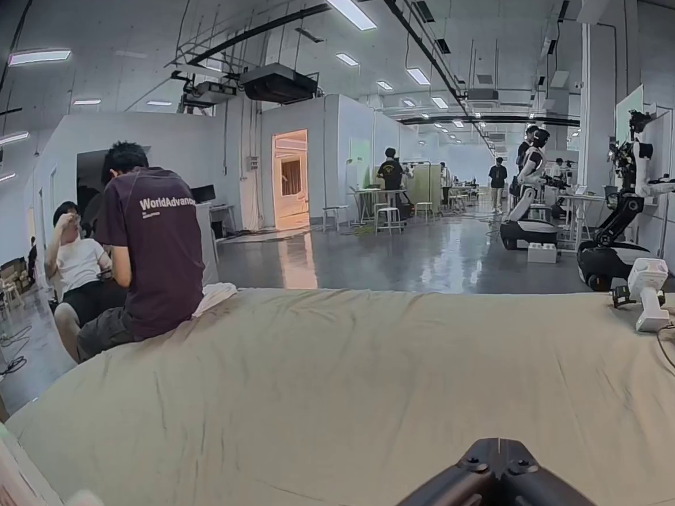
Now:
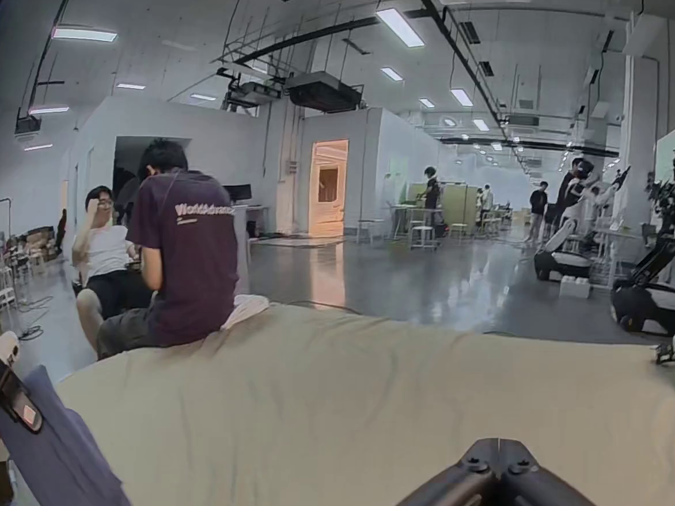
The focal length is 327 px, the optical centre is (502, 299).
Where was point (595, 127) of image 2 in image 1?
[556, 97]
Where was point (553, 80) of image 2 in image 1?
[510, 53]
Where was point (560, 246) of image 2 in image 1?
[525, 215]
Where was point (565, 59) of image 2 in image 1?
[521, 31]
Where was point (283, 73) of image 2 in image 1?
[237, 69]
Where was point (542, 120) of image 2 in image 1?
[501, 94]
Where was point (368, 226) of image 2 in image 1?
[333, 213]
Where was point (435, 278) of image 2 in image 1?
[405, 258]
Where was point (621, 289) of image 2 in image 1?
[586, 250]
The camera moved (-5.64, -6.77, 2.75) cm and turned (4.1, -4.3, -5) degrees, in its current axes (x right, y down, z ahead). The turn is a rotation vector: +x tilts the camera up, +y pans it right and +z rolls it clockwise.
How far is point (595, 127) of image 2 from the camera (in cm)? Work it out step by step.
Match in image 1: (556, 97)
Lens distortion: too large to triangulate
Estimated depth: about 638.1 cm
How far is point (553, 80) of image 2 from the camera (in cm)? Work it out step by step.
Match in image 1: (510, 53)
Lens distortion: too large to triangulate
Estimated depth: about 653.2 cm
